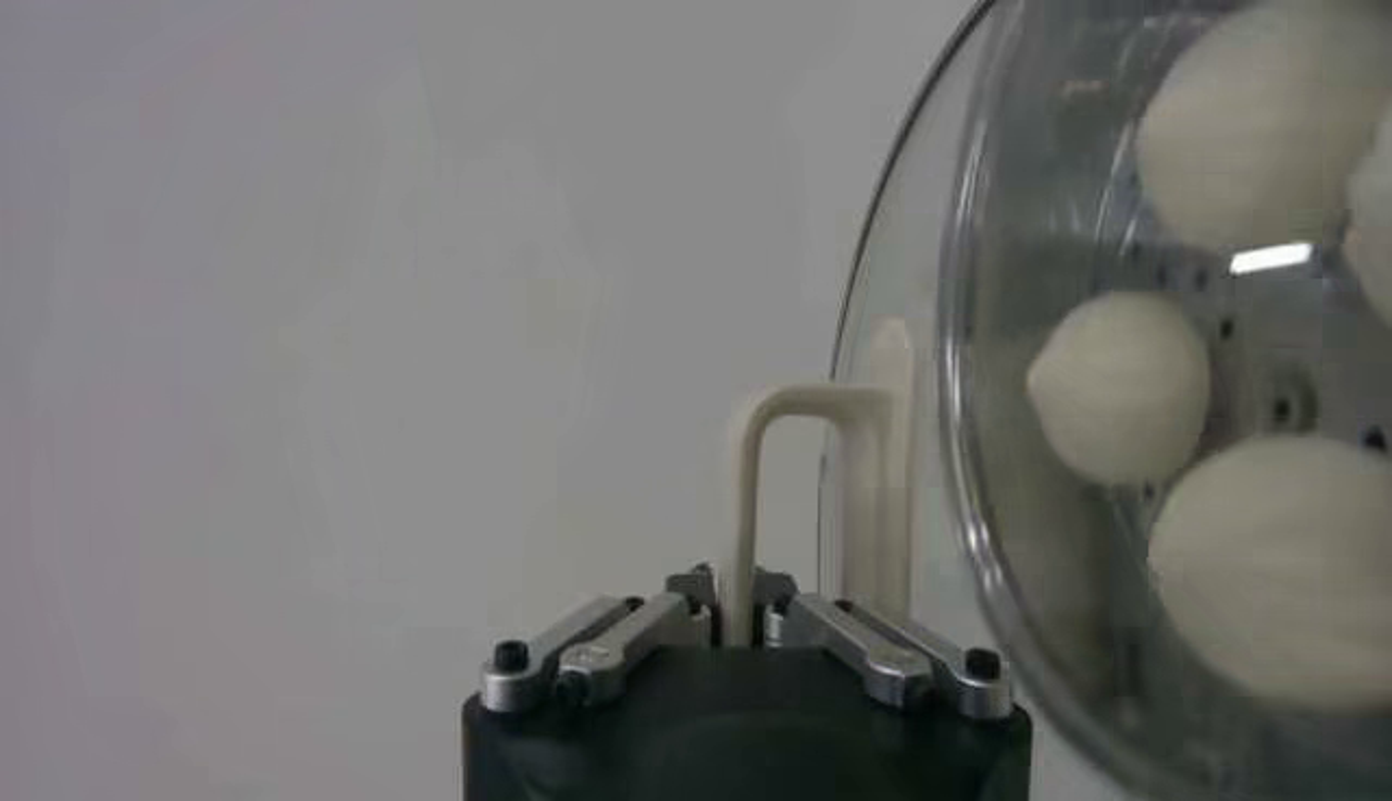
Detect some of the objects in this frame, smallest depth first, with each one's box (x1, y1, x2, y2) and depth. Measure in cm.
white steamed bun: [1135, 0, 1392, 252], 20.2 cm
white steamed bun: [1027, 292, 1211, 485], 26.1 cm

